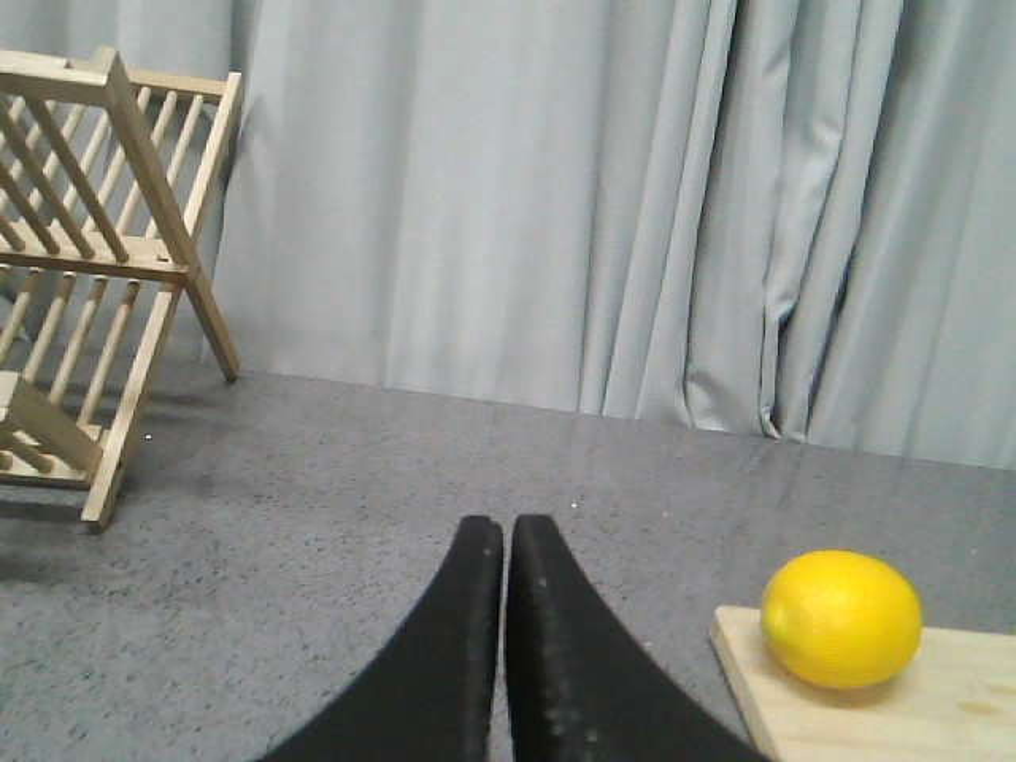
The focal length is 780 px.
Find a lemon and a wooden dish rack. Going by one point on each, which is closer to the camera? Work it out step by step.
Lemon: at (840, 616), depth ~ 37.9 cm
Wooden dish rack: at (96, 286), depth ~ 56.1 cm
Comparison: 37.9 < 56.1
Answer: lemon
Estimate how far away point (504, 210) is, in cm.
73.5
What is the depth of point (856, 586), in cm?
38.8
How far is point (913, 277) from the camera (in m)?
0.774
